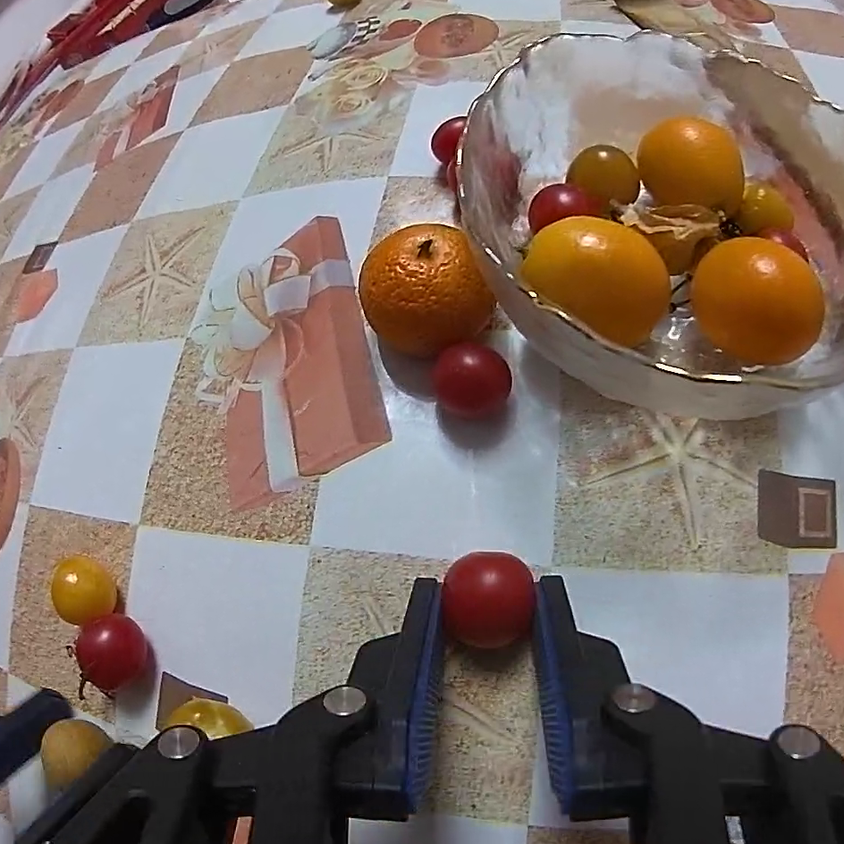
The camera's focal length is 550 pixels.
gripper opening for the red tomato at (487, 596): 2 centimeters
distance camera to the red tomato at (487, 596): 11 centimeters
